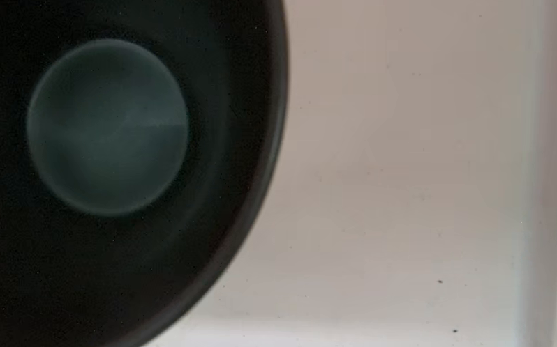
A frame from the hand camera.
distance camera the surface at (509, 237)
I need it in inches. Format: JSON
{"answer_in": 7.5}
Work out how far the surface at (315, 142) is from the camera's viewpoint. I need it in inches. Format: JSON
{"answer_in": 7.1}
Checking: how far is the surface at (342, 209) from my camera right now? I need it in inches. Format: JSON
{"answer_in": 7.1}
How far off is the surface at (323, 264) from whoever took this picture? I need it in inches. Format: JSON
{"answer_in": 7.1}
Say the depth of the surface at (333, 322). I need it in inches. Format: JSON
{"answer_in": 7.1}
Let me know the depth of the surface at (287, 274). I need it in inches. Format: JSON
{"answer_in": 7.0}
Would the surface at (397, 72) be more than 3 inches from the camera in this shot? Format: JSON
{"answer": true}
